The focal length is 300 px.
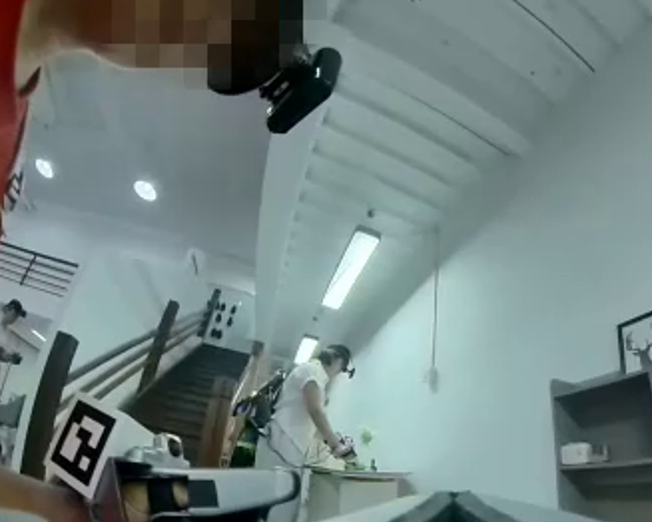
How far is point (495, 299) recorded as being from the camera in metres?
1.291

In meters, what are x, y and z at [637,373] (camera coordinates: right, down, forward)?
(0.682, 0.219, 0.398)

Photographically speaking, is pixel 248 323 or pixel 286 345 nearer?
pixel 286 345

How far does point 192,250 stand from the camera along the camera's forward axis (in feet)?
14.786

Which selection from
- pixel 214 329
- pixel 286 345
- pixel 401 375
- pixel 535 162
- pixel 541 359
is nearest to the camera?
pixel 541 359

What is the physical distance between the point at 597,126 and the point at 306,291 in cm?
313.4

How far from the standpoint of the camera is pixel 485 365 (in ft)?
3.853

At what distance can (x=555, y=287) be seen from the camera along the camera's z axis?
0.930 meters

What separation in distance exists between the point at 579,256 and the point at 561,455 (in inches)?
29.46

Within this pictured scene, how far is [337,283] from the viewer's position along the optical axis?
8.860 feet

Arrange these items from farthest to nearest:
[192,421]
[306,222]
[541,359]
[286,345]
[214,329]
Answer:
[214,329] → [286,345] → [192,421] → [306,222] → [541,359]

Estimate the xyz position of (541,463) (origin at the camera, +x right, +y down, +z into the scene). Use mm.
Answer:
(671, 660, 660)

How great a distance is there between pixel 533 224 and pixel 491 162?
2.664 ft

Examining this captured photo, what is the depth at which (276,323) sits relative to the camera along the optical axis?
443.0cm

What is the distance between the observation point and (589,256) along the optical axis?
2.679 feet

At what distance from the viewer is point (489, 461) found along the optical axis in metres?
0.900

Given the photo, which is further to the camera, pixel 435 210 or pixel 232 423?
pixel 435 210

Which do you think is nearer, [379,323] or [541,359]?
[541,359]

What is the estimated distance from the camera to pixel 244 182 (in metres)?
3.363

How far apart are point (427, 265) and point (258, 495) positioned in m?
2.262

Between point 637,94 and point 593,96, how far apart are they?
0.295m

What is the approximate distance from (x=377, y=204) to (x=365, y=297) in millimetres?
1299

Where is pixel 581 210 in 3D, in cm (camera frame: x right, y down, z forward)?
(96.5, -27.4, 93.7)
